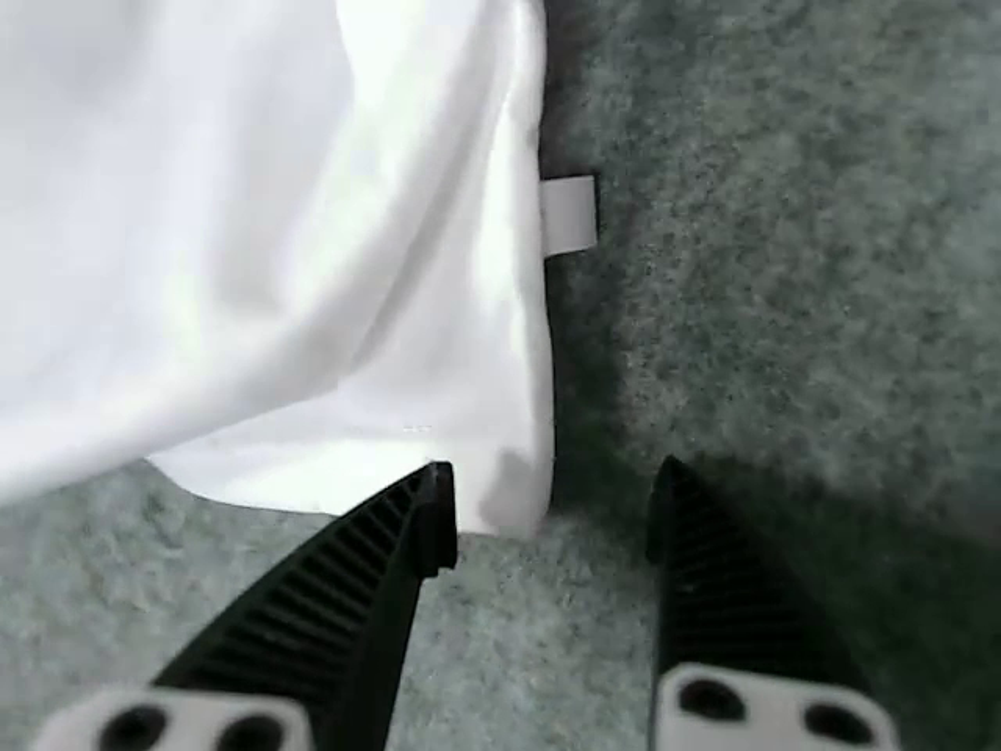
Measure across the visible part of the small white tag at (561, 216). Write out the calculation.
Real size ~ 1.2 cm
Edges: (542, 217), (597, 215)
Size in pixels = sqrt((597 - 542)**2 + (217 - 215)**2) = 55 px
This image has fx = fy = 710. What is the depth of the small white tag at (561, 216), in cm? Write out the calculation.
Depth = focal length * real size / size in pixels = 710 * 1.2 / 55 = 15.5 cm
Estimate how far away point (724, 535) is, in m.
0.11
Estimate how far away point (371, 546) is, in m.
0.11
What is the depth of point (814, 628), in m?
0.09
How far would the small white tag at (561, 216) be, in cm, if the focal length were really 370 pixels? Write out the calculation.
Depth = focal length * real size / size in pixels = 370 * 1.2 / 55 = 8.1 cm
